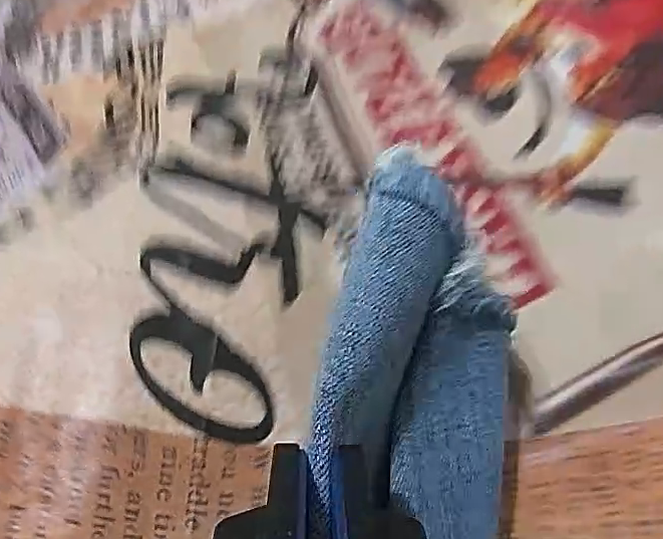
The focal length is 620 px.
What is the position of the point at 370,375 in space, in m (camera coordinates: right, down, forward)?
(0.008, 0.023, 0.133)

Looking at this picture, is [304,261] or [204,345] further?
[304,261]

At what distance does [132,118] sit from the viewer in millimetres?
432

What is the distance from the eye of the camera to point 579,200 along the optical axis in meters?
0.265

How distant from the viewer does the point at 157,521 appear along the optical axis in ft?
0.702

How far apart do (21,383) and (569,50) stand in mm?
322

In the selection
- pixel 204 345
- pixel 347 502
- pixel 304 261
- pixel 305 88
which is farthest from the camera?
pixel 305 88

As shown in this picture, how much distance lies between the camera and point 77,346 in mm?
244

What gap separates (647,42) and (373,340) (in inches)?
10.52

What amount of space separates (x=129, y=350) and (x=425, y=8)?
28.5 cm

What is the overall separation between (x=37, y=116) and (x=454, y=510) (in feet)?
1.591

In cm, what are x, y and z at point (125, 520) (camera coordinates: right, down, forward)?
(-7.8, 9.4, 21.3)

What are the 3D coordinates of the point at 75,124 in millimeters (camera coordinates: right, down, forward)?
(-206, -120, 465)

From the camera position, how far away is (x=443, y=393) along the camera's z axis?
0.143 m

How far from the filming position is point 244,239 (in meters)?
0.281

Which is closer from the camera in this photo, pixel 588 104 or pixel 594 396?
pixel 594 396

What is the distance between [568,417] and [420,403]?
98mm

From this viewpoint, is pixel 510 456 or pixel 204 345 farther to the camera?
pixel 204 345

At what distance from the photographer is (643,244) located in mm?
236

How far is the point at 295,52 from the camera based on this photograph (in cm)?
40.3

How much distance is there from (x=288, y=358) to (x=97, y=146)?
0.276 m

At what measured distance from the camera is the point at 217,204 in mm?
290

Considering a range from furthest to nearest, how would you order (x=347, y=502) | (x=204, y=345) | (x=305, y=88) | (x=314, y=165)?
(x=305, y=88) > (x=314, y=165) > (x=204, y=345) > (x=347, y=502)
